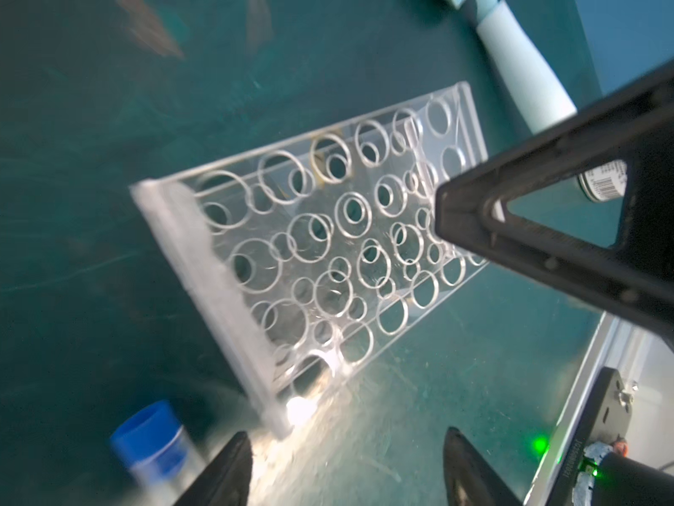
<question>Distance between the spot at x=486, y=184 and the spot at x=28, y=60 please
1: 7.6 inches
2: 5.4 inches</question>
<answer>2</answer>
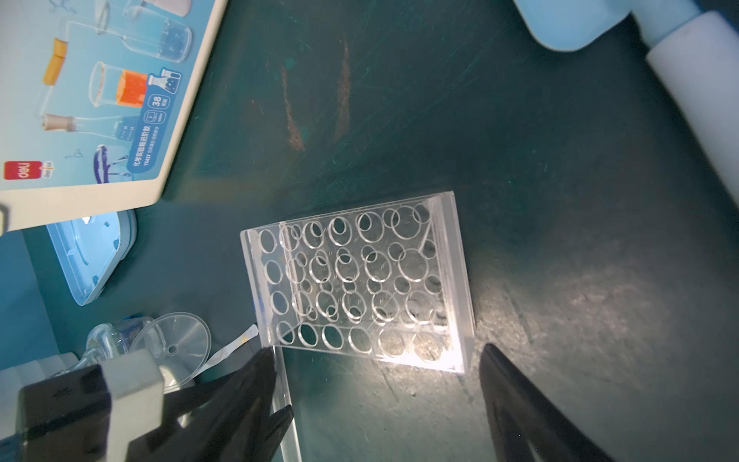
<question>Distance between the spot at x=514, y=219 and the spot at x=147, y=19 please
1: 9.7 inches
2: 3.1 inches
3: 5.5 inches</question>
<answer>1</answer>
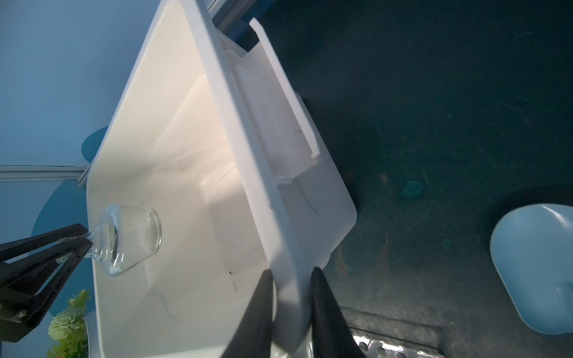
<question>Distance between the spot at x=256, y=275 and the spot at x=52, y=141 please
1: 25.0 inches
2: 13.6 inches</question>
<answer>1</answer>
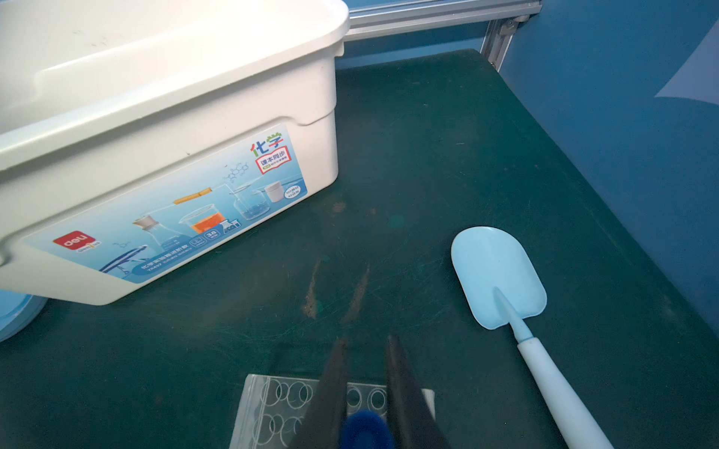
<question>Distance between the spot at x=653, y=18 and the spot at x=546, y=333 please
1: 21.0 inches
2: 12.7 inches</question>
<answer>2</answer>
